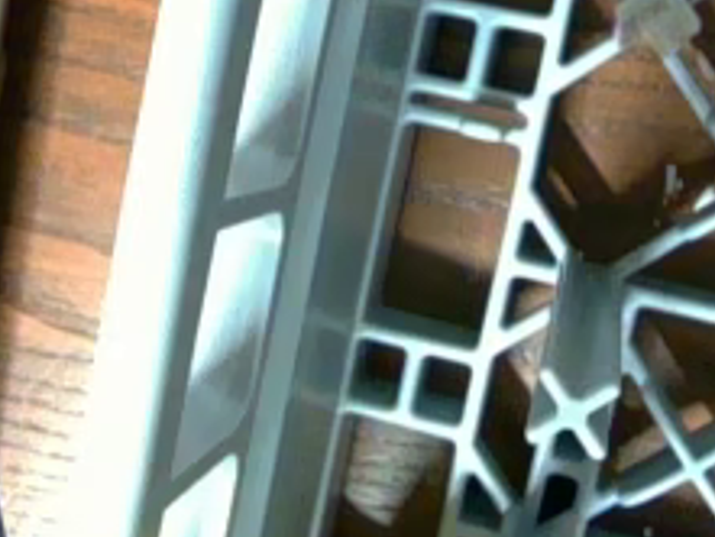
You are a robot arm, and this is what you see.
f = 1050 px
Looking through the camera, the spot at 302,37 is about 154 mm away.
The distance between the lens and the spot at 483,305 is 225 mm.
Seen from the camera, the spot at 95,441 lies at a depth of 137 mm.
